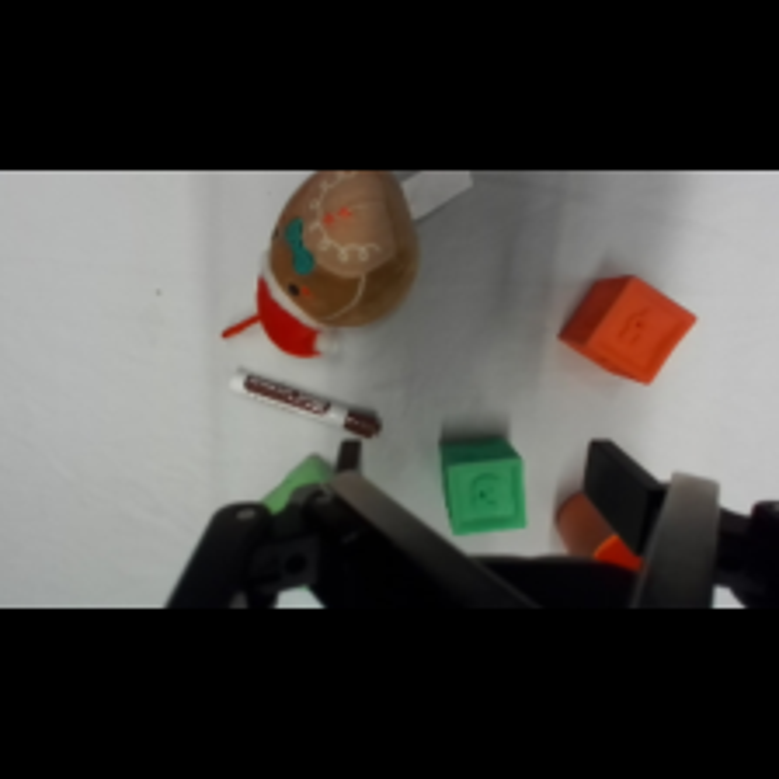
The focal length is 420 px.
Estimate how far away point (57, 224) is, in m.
0.328
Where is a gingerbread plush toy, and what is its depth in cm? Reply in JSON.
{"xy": [342, 248], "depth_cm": 25.3}
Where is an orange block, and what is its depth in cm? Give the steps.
Position in the image: (627, 328)
Endpoints: (581, 297), (671, 357)
Apparent span = √((671 - 581)² + (357 - 297)²) = 108 px
Real span ≈ 7.7 cm
Depth = focal length × real span / apparent span = 420 × 7.7 / 108 = 29.9 cm
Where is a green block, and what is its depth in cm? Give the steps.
Position in the image: (481, 481)
Endpoints: (448, 490), (524, 482)
Apparent span = √((524 - 448)² + (490 - 482)²) = 76 px
Real span ≈ 5.8 cm
Depth = focal length × real span / apparent span = 420 × 5.8 / 76 = 32.1 cm
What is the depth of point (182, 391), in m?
0.354
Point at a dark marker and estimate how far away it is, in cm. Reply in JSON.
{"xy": [307, 401], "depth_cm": 34.6}
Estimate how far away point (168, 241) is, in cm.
33.0
